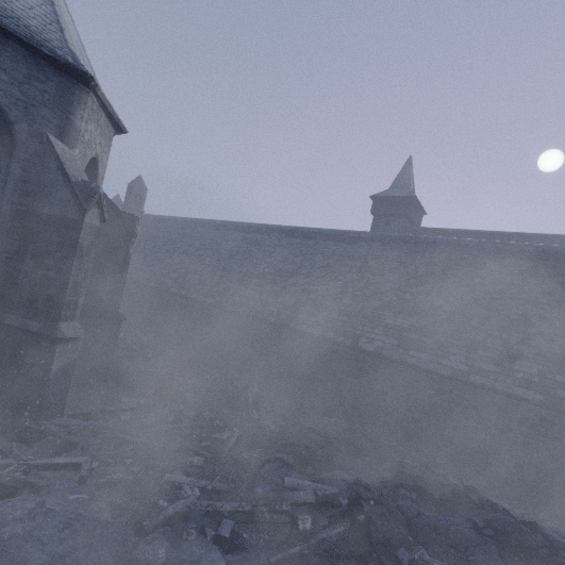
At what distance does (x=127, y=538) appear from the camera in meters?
4.93

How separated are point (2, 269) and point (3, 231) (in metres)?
0.76

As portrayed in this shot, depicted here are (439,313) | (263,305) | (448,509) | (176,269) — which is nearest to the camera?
(448,509)

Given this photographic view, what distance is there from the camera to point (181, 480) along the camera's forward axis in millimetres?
6367

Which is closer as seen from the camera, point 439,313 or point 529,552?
point 529,552

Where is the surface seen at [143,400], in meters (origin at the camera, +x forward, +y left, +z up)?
(9.15, 3.77, -3.23)

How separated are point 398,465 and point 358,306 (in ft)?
24.6

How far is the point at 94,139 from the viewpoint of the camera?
8.52 meters

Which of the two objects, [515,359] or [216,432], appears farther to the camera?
[515,359]

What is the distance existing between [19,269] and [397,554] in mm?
8695

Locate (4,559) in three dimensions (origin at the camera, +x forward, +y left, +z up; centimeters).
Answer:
(419, 350, -350)

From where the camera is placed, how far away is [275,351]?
49.9ft

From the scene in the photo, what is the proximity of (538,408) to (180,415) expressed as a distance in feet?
33.3

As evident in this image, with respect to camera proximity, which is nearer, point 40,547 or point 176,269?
point 40,547

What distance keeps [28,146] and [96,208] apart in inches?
64.7

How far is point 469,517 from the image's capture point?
261 inches

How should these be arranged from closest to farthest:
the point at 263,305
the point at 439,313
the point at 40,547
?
the point at 40,547 → the point at 439,313 → the point at 263,305

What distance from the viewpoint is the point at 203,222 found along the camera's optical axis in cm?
2965

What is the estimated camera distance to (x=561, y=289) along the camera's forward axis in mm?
12697

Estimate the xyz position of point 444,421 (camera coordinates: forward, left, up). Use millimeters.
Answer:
(10733, -5276, -4567)

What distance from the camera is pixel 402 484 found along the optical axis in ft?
24.0

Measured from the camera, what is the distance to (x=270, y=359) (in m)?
15.3

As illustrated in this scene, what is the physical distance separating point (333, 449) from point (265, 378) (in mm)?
6959
